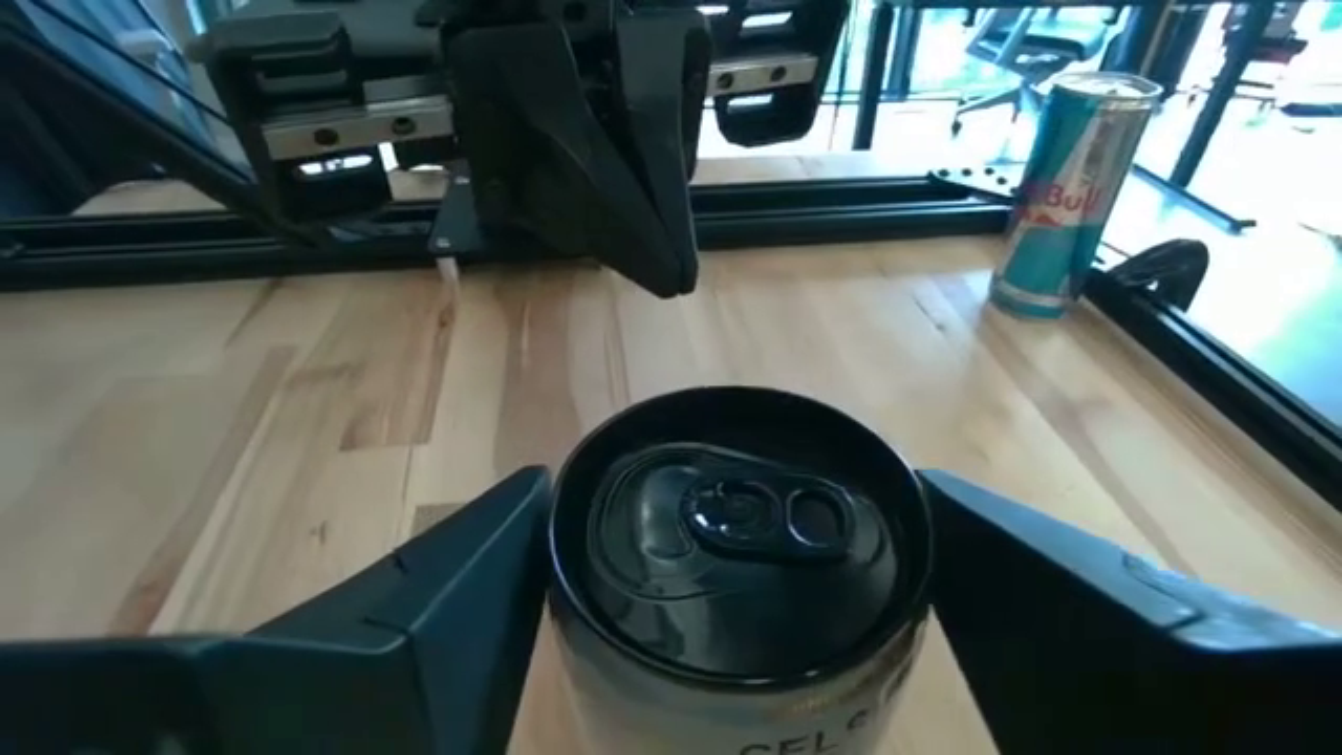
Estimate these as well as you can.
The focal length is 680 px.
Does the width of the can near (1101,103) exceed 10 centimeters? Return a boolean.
false

